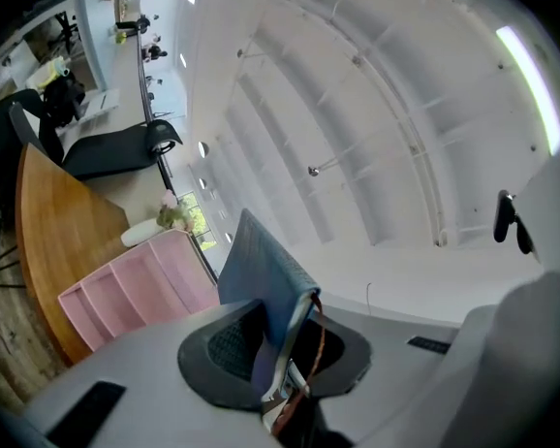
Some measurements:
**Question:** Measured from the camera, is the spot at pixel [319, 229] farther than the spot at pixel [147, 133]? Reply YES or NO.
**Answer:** YES

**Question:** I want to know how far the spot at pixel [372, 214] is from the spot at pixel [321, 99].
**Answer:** Estimated: 2.3 metres.

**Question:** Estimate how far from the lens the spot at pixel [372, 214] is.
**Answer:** About 2.5 metres.

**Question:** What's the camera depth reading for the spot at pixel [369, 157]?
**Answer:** Its depth is about 2.1 metres.

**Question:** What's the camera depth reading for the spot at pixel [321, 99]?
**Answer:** It's 2.2 metres away.

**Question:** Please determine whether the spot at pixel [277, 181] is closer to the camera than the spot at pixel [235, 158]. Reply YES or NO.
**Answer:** YES

